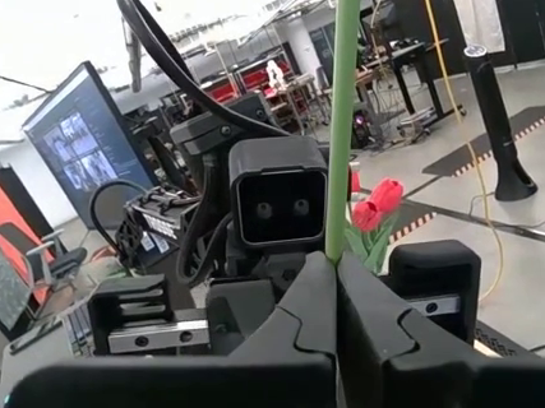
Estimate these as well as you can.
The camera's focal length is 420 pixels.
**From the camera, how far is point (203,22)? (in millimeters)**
I'd say 5364 millimeters.

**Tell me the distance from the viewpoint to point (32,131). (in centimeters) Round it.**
I'd say 136 centimeters.

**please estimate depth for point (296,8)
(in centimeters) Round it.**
Somewhere near 567 centimeters.

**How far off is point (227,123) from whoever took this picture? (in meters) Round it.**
Around 0.26 meters.

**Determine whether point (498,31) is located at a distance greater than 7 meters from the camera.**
nope

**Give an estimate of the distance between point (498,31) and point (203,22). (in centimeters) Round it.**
Approximately 393 centimeters.

